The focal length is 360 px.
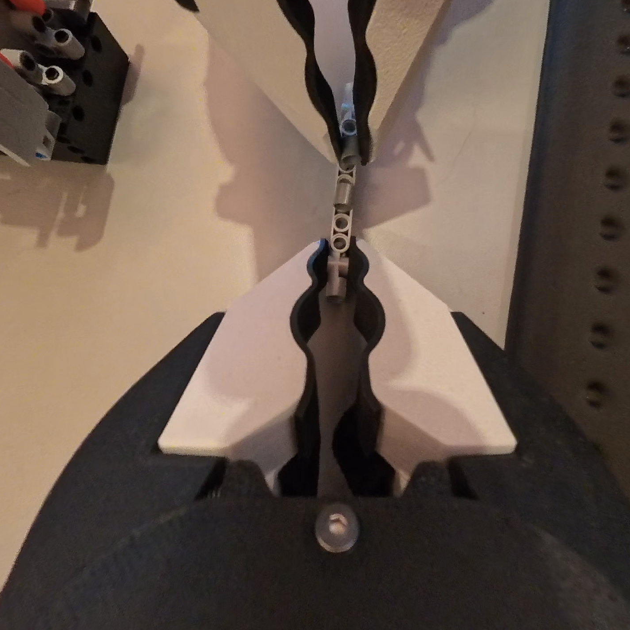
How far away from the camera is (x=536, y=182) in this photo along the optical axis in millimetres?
145

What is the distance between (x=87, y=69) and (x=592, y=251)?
0.216 meters

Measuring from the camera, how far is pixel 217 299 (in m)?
0.156

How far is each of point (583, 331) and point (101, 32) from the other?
0.230m

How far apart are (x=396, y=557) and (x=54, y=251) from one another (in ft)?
0.578

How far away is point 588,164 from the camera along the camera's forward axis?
0.439 feet

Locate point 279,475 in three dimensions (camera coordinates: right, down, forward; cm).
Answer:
(-1.3, 6.1, 14.9)

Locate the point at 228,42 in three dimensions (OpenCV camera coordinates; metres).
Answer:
(-0.021, -0.067, 0.082)

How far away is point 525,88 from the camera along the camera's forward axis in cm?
15.6

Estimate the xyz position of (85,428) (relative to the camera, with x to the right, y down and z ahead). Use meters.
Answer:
(-0.090, 0.043, 0.155)

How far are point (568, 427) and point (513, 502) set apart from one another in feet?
0.066

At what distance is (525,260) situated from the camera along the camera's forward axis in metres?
0.144

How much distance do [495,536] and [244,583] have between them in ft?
0.109

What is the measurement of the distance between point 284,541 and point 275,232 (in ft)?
0.414

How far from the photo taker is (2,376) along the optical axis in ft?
0.518

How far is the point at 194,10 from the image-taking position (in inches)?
2.99

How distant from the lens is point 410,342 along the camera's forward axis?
85mm

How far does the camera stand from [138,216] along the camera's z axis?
161 millimetres
